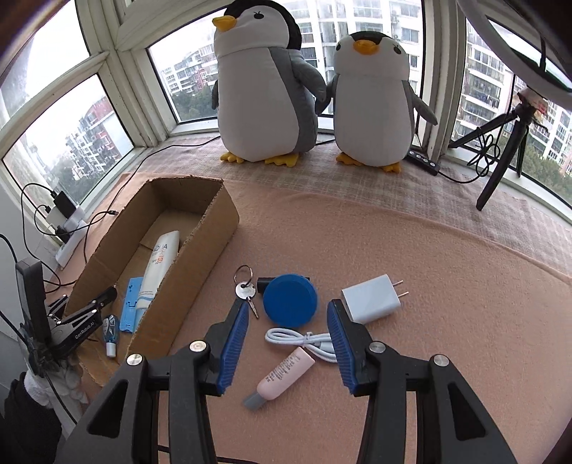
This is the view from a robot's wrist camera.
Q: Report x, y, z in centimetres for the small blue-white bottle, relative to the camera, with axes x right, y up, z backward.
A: (-22.2, -10.0, -19.5)
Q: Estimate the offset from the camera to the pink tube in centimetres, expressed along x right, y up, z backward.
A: (-0.4, -10.4, -16.0)
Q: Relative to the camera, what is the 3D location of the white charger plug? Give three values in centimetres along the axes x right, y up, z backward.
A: (7.5, -4.4, -18.0)
